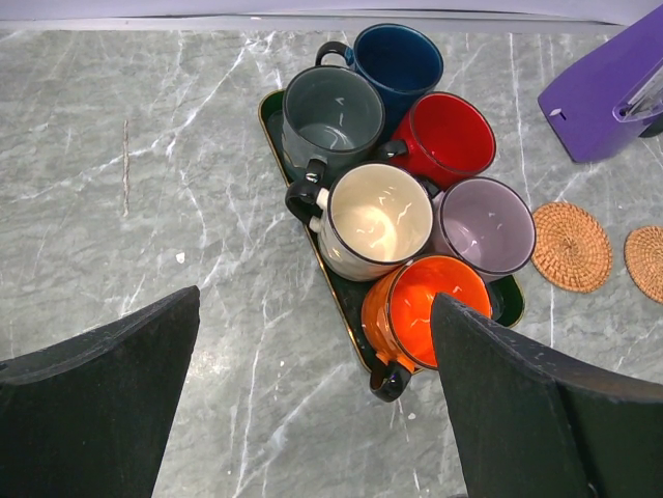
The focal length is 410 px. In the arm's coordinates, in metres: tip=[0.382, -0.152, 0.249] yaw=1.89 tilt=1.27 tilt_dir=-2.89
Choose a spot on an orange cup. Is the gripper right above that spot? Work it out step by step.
Orange cup: at (390, 308)
Where the gripper would land: (272, 366)
Gap right in the image ~ 0.079 m
Gap up in the image ~ 0.034 m
Image right, in the arm's axes = (cos(yaw), sin(yaw)) = (cos(1.89), sin(1.89)) = (-0.314, 0.949)
Image up, in the arm's axes = (-sin(yaw), cos(yaw)) = (-0.949, -0.314)
Move = gap right * image right + gap up * image up = 0.079 * (-0.314, 0.949) + 0.034 * (-0.949, -0.314) = (-0.057, 0.064) m
Target = tip + move = (0.382, -0.152) + (-0.057, 0.064) = (0.325, -0.088) m
Distance to move = sqrt((-0.057)**2 + 0.064**2) = 0.086 m
Lined up (within 0.02 m)? 0.086 >= 0.02, so no
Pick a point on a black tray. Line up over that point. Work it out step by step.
Black tray: at (508, 300)
Where the gripper would land: (272, 366)
Gap right in the image ~ 0.234 m
Gap up in the image ~ 0.070 m
Image right, in the arm's axes = (cos(yaw), sin(yaw)) = (cos(1.89), sin(1.89)) = (-0.314, 0.949)
Image up, in the arm's axes = (-sin(yaw), cos(yaw)) = (-0.949, -0.314)
Move = gap right * image right + gap up * image up = 0.234 * (-0.314, 0.949) + 0.070 * (-0.949, -0.314) = (-0.140, 0.200) m
Target = tip + move = (0.382, -0.152) + (-0.140, 0.200) = (0.242, 0.048) m
Distance to move = sqrt((-0.140)**2 + 0.200**2) = 0.244 m
Lined up before moving (within 0.02 m)? 0.244 >= 0.02, so no
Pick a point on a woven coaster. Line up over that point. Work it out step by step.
Woven coaster: at (572, 256)
Where the gripper would land: (272, 366)
Gap right in the image ~ 0.323 m
Gap up in the image ~ 0.126 m
Image right, in the arm's axes = (cos(yaw), sin(yaw)) = (cos(1.89), sin(1.89)) = (-0.314, 0.949)
Image up, in the arm's axes = (-sin(yaw), cos(yaw)) = (-0.949, -0.314)
Move = gap right * image right + gap up * image up = 0.323 * (-0.314, 0.949) + 0.126 * (-0.949, -0.314) = (-0.221, 0.267) m
Target = tip + move = (0.382, -0.152) + (-0.221, 0.267) = (0.161, 0.115) m
Distance to move = sqrt((-0.221)**2 + 0.267**2) = 0.347 m
Lined up before moving (within 0.02 m)? 0.347 >= 0.02, so no
